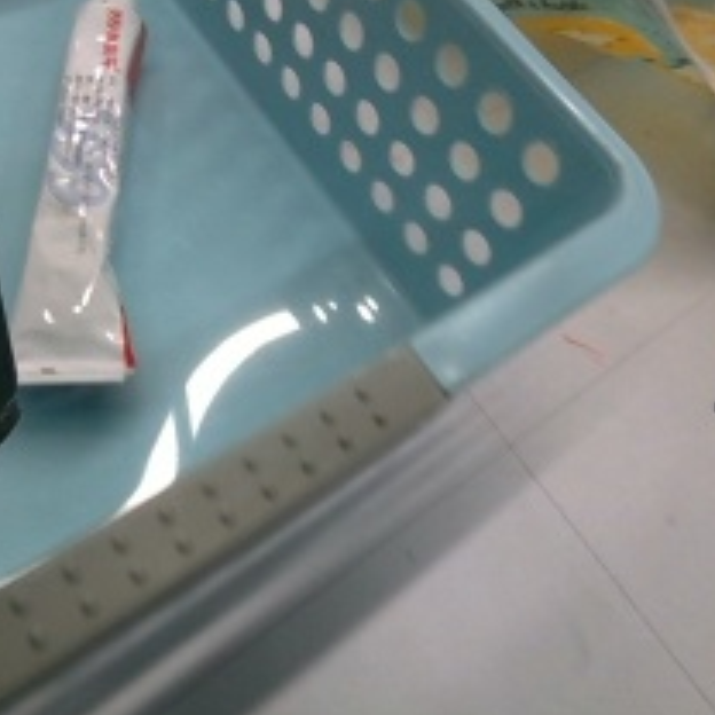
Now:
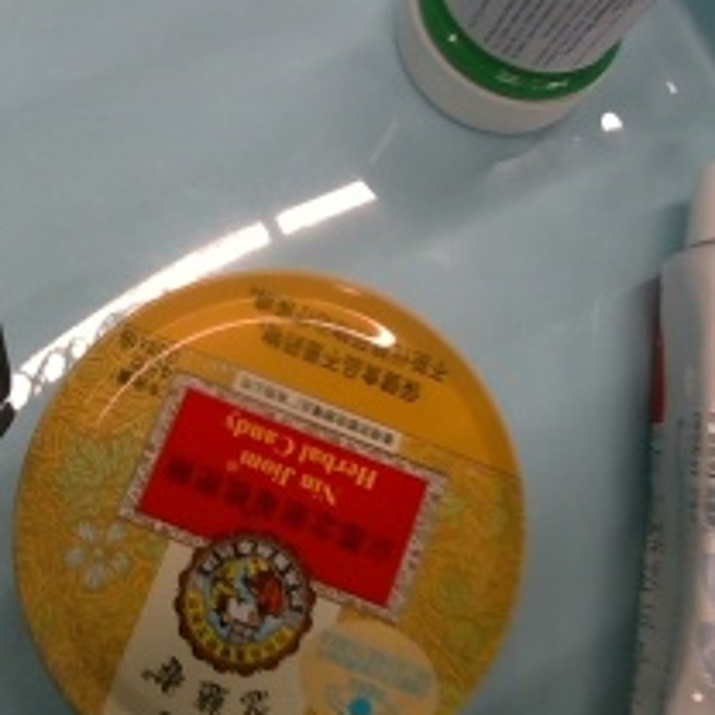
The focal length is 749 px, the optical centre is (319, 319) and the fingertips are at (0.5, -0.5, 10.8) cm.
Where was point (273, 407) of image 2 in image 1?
out of view
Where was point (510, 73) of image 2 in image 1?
out of view
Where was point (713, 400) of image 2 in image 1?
[69, 70]
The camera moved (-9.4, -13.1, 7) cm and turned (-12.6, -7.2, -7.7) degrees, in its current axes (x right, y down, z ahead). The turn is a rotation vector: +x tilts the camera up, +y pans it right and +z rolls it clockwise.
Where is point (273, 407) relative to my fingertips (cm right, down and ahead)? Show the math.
In image 1: out of view, so can't triangulate
Depth by eye ≈ 10.5 cm
Right of the camera = (x - centre x) × depth / focal length = (273 - 319) × 10.5 / 749 = -0.6 cm
Down from the camera = (y - centre y) × depth / focal length = (407 - 319) × 10.5 / 749 = 1.2 cm
Offset = (right, down, depth) - fingertips = (-0.6, 1.2, 10.5) - (0.5, -0.5, 10.8) = (-1.1, 1.7, -0.3) cm
Between the fingers? maybe
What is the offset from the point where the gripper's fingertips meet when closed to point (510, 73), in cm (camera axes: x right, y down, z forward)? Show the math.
In image 1: out of view, so can't triangulate
Depth by eye ≈ 12.9 cm
Right of the camera = (x - centre x) × depth / focal length = (510 - 319) × 12.9 / 749 = 3.3 cm
Down from the camera = (y - centre y) × depth / focal length = (73 - 319) × 12.9 / 749 = -4.2 cm
Offset = (right, down, depth) - fingertips = (3.3, -4.2, 12.9) - (0.5, -0.5, 10.8) = (2.8, -3.7, 2.1) cm
Between the fingers? no
